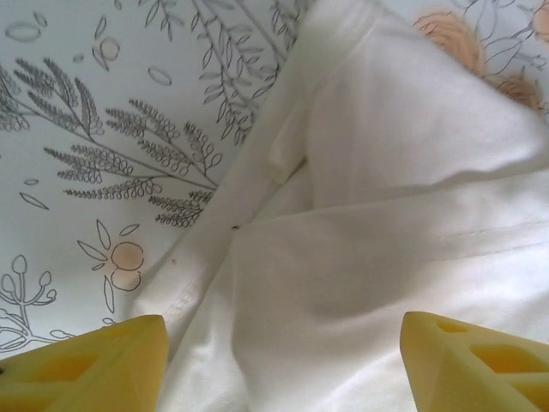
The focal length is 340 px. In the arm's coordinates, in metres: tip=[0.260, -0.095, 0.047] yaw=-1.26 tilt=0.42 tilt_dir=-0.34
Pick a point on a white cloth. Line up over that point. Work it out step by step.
White cloth: pixel (414, 209)
Where the gripper would land: (281, 324)
Offset right in the picture: about 0.040 m
Offset up in the picture: about 0.031 m
Picture right, in the arm's axes = (cos(yaw), sin(yaw)) = (cos(-1.26), sin(-1.26)) = (0.306, -0.952)
Picture up, in the arm's axes = (-sin(yaw), cos(yaw)) = (0.952, 0.306)
Move = offset right * picture right + offset up * picture up = 0.040 * (0.306, -0.952) + 0.031 * (0.952, 0.306) = (0.042, -0.029) m
Target = tip + move = (0.260, -0.095) + (0.042, -0.029) = (0.302, -0.124) m
Distance to move = sqrt(0.042^2 + (-0.029)^2) = 0.051 m
Lined up before the move (within 0.02 m)? 0.051 >= 0.02, so no
